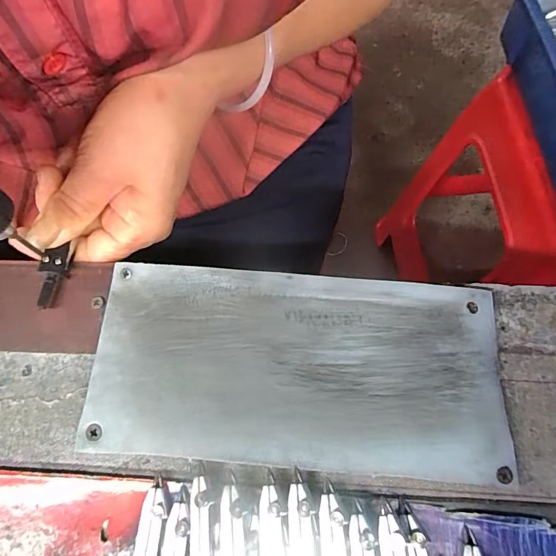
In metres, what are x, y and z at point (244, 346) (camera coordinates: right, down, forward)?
(-0.017, 0.034, 0.217)

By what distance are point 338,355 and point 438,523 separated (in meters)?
0.085

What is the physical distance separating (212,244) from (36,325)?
0.150 metres

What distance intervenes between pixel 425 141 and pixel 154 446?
3.174ft

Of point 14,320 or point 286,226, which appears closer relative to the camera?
point 14,320

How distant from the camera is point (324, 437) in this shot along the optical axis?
0.661 ft

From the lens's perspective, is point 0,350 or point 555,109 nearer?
point 0,350

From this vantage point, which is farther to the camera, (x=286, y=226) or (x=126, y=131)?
(x=286, y=226)

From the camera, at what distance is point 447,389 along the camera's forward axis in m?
0.208

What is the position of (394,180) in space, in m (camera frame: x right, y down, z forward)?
(0.274, -0.228, 1.013)

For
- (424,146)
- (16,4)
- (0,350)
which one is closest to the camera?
(16,4)

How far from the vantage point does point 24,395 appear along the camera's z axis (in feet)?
0.724

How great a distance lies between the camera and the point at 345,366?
21.3 centimetres

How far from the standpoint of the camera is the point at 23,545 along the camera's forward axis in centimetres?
19.7

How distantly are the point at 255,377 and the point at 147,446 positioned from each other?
6.0 cm

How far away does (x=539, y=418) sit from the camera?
21.0 centimetres

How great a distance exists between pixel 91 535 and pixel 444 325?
0.194 meters

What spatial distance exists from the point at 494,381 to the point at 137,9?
230mm

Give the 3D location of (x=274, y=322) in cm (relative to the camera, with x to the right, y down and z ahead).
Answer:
(-0.2, 2.3, 22.1)

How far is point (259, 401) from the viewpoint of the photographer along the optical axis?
0.208m

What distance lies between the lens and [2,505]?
0.662 feet

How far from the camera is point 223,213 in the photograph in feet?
1.156

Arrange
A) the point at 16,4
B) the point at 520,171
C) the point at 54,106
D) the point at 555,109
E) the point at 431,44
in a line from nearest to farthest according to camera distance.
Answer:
1. the point at 16,4
2. the point at 54,106
3. the point at 555,109
4. the point at 520,171
5. the point at 431,44
